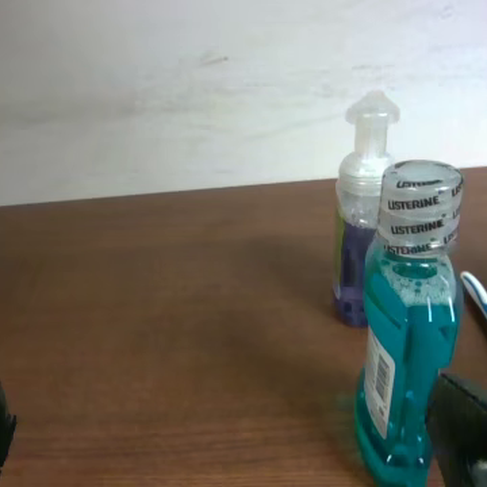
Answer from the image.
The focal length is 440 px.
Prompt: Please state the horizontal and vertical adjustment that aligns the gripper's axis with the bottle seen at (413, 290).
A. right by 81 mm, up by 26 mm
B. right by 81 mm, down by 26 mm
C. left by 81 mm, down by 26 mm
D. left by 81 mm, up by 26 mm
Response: B

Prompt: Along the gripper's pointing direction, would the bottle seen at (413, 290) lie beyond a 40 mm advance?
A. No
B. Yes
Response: B

